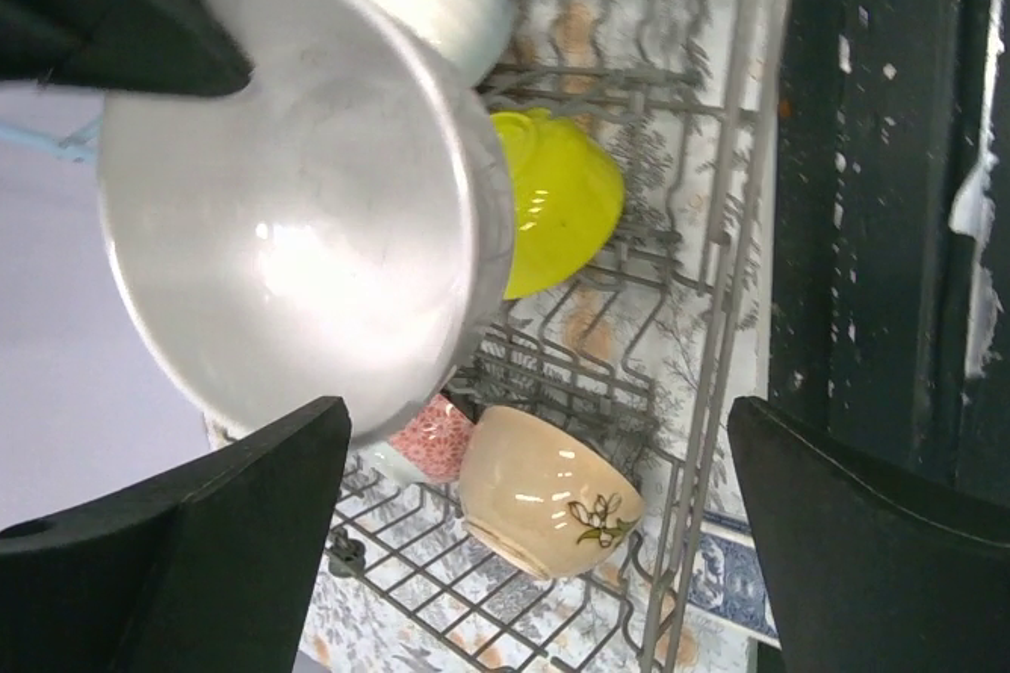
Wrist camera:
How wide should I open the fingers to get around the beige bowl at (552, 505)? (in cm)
10.1 centimetres.
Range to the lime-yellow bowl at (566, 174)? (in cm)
31.9 centimetres.
